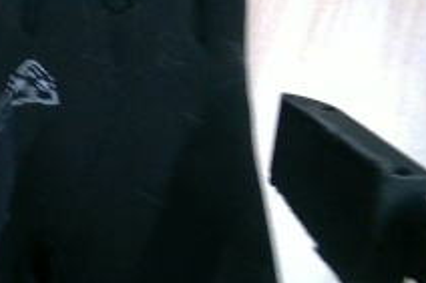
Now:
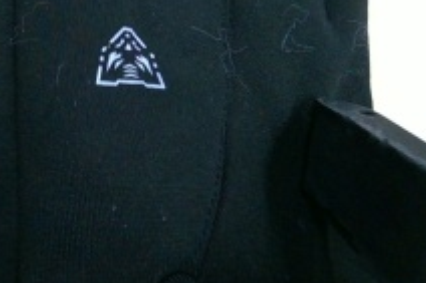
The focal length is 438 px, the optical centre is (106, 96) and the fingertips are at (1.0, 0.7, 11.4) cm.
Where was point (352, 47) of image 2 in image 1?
[227, 61]
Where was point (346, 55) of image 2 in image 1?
[221, 67]
